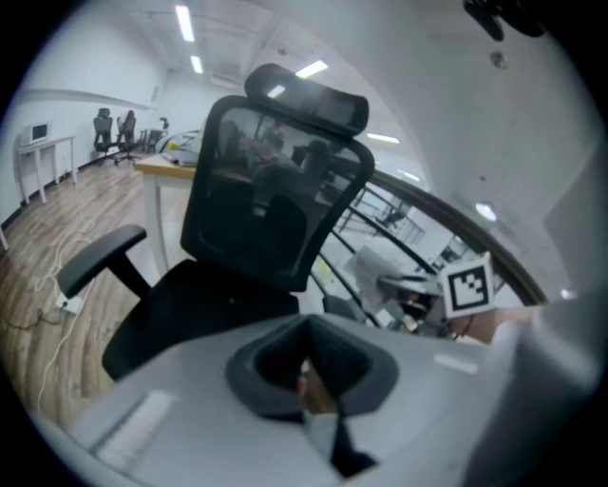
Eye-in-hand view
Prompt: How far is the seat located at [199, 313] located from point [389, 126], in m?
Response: 4.777 m

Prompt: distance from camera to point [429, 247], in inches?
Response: 134.6 in

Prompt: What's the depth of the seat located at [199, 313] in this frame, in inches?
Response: 12.8 in

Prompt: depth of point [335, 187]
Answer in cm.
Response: 39.3 cm

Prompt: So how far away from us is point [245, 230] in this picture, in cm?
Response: 40.7 cm

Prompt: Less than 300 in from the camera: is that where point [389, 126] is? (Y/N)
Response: Y

